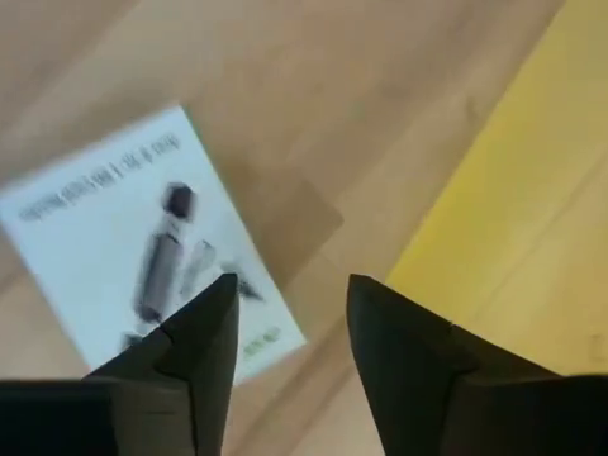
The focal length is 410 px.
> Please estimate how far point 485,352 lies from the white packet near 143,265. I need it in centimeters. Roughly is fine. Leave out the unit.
13
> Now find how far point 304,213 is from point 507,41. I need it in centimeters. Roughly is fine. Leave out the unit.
14
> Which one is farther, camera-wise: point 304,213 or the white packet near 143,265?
point 304,213
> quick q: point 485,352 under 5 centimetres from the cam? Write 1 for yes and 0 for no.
0
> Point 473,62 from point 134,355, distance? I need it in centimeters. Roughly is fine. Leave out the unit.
22
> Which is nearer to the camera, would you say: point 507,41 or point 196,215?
point 196,215
